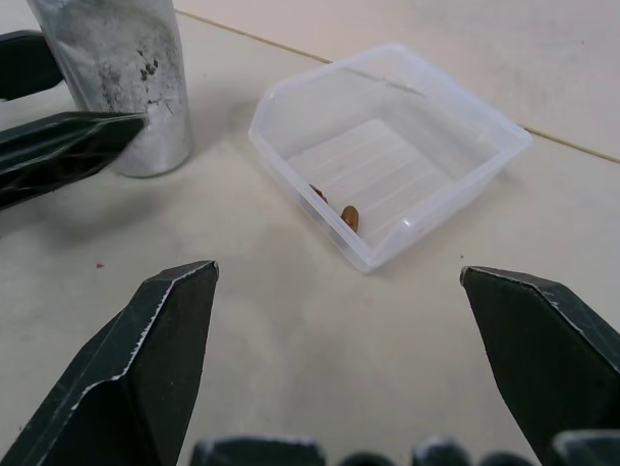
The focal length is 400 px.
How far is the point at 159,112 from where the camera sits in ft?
0.666

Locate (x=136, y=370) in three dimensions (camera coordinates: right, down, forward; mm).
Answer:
(-26, 21, 60)

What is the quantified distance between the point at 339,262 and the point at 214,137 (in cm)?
11.3

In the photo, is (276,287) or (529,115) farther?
(529,115)

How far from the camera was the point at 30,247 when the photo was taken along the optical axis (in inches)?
7.38

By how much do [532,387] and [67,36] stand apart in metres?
0.200

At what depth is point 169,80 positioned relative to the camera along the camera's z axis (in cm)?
19.7

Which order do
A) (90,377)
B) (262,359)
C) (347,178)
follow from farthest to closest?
1. (347,178)
2. (262,359)
3. (90,377)

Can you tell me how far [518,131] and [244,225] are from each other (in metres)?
0.171

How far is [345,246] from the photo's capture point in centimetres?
19.8

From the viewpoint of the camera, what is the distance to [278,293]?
185mm

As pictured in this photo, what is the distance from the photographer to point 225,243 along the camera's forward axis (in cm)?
20.0

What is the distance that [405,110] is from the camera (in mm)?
272

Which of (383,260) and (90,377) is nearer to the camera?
(90,377)

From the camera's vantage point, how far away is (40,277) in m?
0.180

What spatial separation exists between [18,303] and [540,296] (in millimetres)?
198

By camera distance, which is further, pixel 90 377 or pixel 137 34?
pixel 137 34

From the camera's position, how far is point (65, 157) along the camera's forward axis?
0.164 meters

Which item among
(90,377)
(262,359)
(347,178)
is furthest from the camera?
(347,178)

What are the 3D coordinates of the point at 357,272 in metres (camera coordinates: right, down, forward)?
(0.023, 0.019, 0.194)

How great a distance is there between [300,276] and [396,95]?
0.518 feet

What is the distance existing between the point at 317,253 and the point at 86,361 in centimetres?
14.5

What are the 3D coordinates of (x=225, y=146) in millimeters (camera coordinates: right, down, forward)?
(-51, -52, 240)
